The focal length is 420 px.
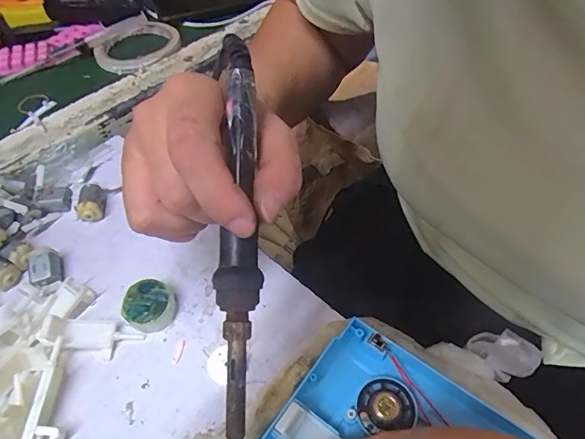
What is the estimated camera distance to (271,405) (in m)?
0.212

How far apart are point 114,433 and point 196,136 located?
187mm

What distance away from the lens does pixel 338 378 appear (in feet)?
0.731

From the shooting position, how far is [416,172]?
25.6 centimetres

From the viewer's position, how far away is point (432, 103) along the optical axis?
0.237 metres

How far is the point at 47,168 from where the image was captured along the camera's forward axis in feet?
1.195

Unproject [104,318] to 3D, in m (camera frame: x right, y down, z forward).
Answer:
(-0.128, 0.068, 0.287)

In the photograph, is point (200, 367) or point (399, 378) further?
point (200, 367)

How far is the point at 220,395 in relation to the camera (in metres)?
0.256

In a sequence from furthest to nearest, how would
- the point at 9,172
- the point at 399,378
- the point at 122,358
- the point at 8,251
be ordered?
the point at 9,172
the point at 8,251
the point at 122,358
the point at 399,378

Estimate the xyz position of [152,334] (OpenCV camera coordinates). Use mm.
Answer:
(-93, 77, 280)

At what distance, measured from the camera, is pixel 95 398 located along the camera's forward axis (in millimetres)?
257

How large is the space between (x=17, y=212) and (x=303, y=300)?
0.229 meters

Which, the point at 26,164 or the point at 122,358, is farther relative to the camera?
the point at 26,164

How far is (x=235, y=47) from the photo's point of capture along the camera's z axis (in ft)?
0.685

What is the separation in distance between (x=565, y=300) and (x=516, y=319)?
8.7cm

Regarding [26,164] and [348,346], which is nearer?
[348,346]

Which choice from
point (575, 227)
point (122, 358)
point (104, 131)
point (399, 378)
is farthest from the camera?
point (104, 131)

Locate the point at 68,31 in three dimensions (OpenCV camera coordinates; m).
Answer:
(-0.271, -0.228, 0.510)

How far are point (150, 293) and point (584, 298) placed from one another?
0.822 ft

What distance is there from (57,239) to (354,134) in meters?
0.598

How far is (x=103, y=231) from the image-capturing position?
1.108ft

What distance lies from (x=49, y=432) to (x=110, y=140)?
0.258 metres
